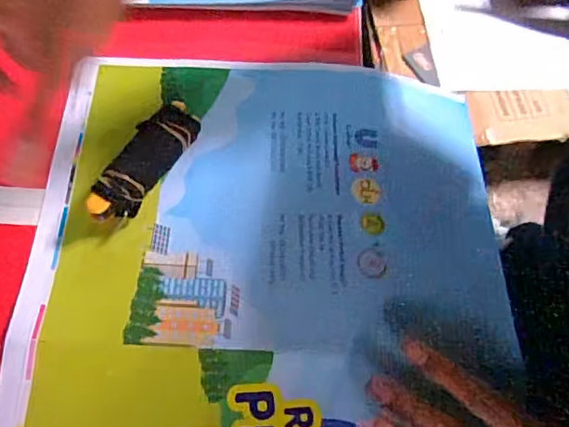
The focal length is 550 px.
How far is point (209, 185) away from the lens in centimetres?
37.7

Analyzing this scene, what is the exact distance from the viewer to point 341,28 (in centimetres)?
45.0

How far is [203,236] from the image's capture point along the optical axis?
361 mm

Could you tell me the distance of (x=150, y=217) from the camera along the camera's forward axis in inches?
14.34

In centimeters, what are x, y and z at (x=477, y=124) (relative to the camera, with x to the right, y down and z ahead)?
(41.3, -19.0, 118.7)

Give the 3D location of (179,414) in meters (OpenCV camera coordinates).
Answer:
(-0.060, 0.114, 0.314)

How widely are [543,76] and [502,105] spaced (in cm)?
11.4

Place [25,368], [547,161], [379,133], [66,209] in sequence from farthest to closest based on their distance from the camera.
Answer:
[547,161], [379,133], [66,209], [25,368]

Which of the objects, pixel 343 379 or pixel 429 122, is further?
pixel 429 122

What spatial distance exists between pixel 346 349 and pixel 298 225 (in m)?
0.087

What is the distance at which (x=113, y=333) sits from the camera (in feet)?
1.066

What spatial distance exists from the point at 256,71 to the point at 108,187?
0.496ft

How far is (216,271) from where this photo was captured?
0.351m

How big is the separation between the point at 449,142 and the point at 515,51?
0.914 m

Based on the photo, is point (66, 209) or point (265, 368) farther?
point (66, 209)

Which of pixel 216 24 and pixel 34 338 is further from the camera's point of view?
pixel 216 24

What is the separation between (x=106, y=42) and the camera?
0.419 metres

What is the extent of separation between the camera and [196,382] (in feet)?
1.052

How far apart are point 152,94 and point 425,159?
212 mm

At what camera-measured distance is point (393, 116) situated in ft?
1.370

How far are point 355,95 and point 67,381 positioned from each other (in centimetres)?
28.0

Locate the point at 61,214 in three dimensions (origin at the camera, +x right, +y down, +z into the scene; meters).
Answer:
(-0.151, 0.001, 0.364)

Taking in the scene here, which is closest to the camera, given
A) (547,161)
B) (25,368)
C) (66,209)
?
(25,368)
